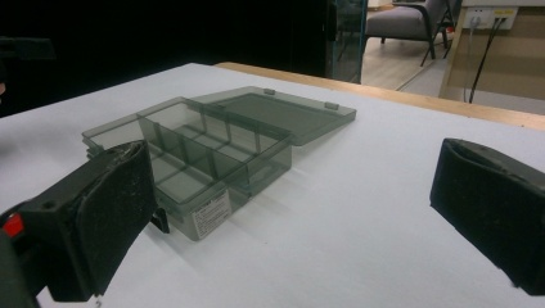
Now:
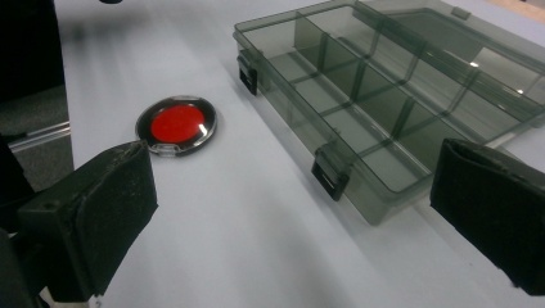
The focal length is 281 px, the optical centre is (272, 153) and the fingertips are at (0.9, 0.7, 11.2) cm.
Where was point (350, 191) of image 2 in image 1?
[179, 224]
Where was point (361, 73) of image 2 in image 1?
[183, 145]
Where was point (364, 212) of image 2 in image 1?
[189, 234]
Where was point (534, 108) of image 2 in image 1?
[284, 133]
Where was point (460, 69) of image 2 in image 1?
[250, 123]
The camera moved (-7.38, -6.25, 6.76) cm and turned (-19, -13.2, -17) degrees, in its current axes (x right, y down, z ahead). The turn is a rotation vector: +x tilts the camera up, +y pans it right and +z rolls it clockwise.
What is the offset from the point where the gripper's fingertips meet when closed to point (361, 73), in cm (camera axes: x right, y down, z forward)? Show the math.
Match in image 1: (183, 145)
Lens distortion: small
Corrected for the turn = (183, 145) rotated by (19, 13.2, 17) degrees = (267, 33)
Parallax in x = 267 - 361 = -94 px
Pixels from centre = 267 - 272 = -5 px
Depth = (focal length × move right - pixels from centre × move ahead) / parallax = (281 × (-7.38) - (-5) × 6.76) / (-94) = (-2073.78 - (-33.8)) / (-94) = -2039.98 / (-94) = 21.7 cm
Right of the camera = (x - centre x) × depth / focal length = (361 - 272) × 21.7 / 281 = 6.9 cm
Down from the camera = (y - centre y) × depth / focal length = (73 - 153) × 21.7 / 281 = -6.2 cm
Offset = (right, down, depth) - fingertips = (6.9, -6.2, 21.7) - (0.9, 0.7, 11.2) = (6.0, -6.9, 10.5) cm
Between the fingers? no
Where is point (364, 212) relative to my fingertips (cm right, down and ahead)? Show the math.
Match in image 1: (189, 234)
Lens distortion: small
Corrected for the turn = (189, 234) rotated by (19, 13.2, 17) degrees = (252, 122)
Parallax in x = 252 - 364 = -112 px
Pixels from centre = 252 - 272 = -20 px
Depth = (focal length × move right - pixels from centre × move ahead) / parallax = (281 × (-7.38) - (-20) × 6.76) / (-112) = (-2073.78 - (-135.2)) / (-112) = -1938.58 / (-112) = 17.3 cm
Right of the camera = (x - centre x) × depth / focal length = (364 - 272) × 17.3 / 281 = 5.7 cm
Down from the camera = (y - centre y) × depth / focal length = (212 - 153) × 17.3 / 281 = 3.6 cm
Offset = (right, down, depth) - fingertips = (5.7, 3.6, 17.3) - (0.9, 0.7, 11.2) = (4.8, 2.9, 6.1) cm
Between the fingers? no
